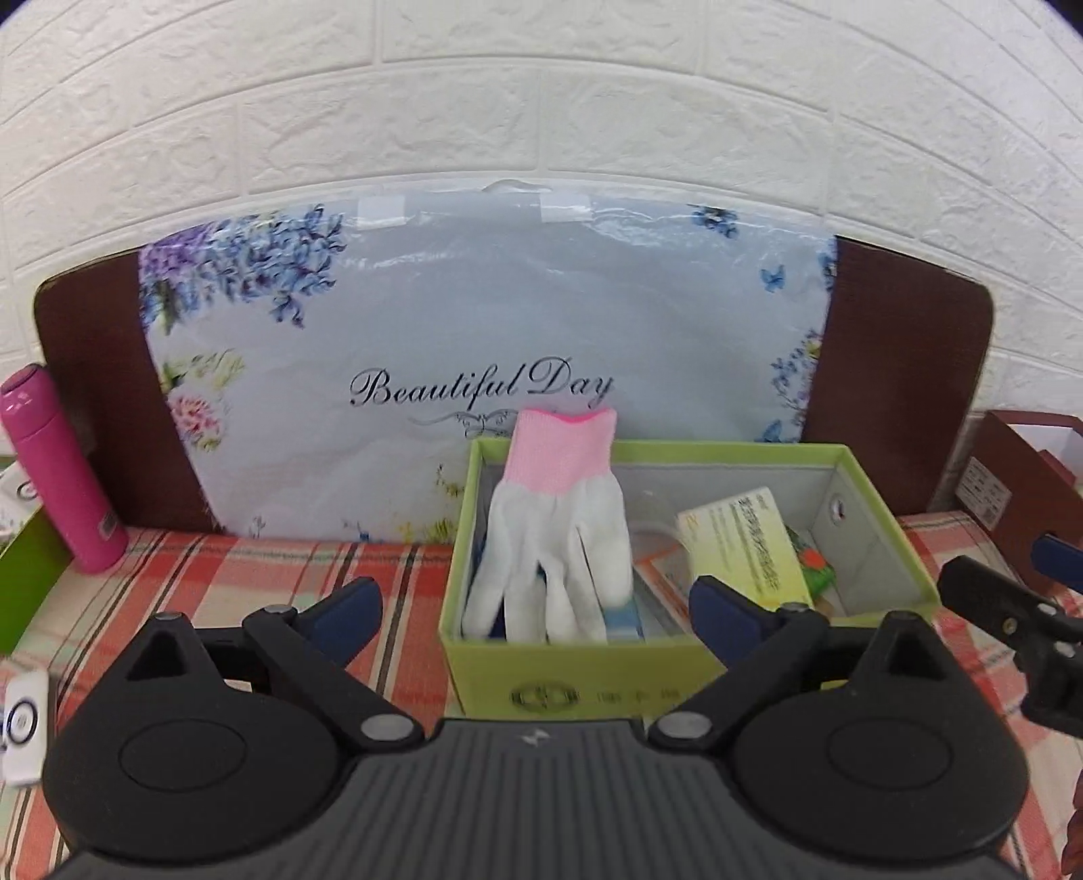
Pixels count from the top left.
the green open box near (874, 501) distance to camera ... 11 inches.
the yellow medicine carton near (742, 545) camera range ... 11 inches.
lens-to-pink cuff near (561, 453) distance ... 12 inches.
